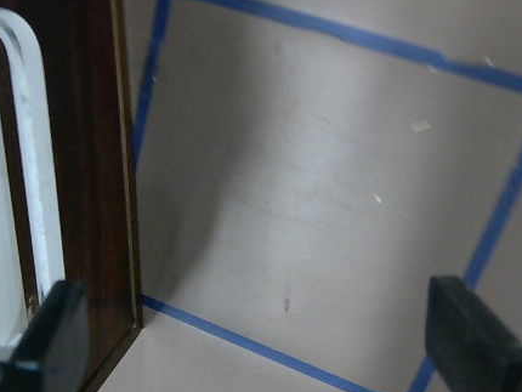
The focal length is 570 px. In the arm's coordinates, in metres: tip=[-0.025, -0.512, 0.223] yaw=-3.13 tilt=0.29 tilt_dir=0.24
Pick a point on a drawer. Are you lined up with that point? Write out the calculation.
Drawer: at (77, 7)
Going straight down, the gripper lands at: (335, 122)
Gap right in the image ≈ -0.142 m
Gap up in the image ≈ 0.075 m
Image right, in the arm's axes = (cos(yaw), sin(yaw)) = (cos(-3.13), sin(-3.13)) = (-1.000, -0.012)
Image up, in the arm's axes = (-sin(yaw), cos(yaw)) = (0.012, -1.000)
Move = gap right × image right + gap up × image up = -0.142 × (-1.000, -0.012) + 0.075 × (0.012, -1.000) = (0.143, -0.073) m
Goal = tip + move = (-0.025, -0.512) + (0.143, -0.073) = (0.118, -0.585) m
Length of the move = √(0.143² + (-0.073)²) = 0.161 m
Lined up (within 0.02 m)? 0.161 ≥ 0.02, so no
